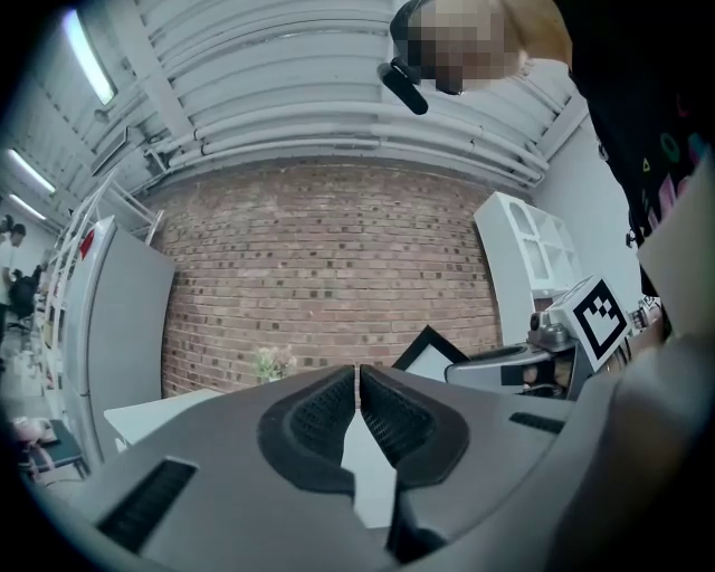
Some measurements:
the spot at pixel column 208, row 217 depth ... 1.080 metres.
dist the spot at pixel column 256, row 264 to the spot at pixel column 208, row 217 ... 0.736 metres.
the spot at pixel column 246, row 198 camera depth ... 1.147 metres.
